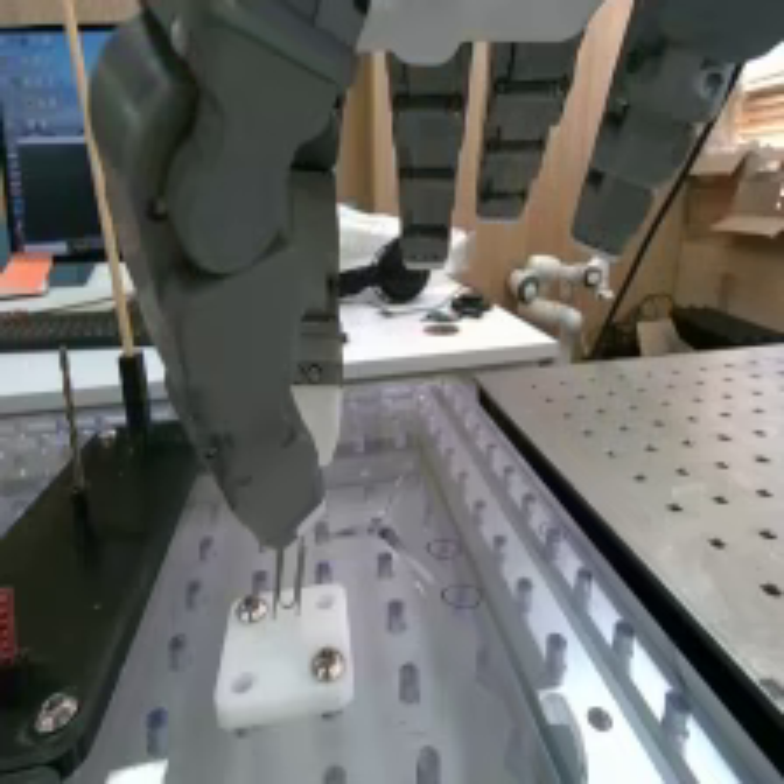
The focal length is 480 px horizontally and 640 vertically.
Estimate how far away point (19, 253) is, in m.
0.905
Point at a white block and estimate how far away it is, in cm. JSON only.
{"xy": [281, 656], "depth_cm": 14.5}
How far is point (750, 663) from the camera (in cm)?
15.0
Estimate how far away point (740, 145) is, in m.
2.640
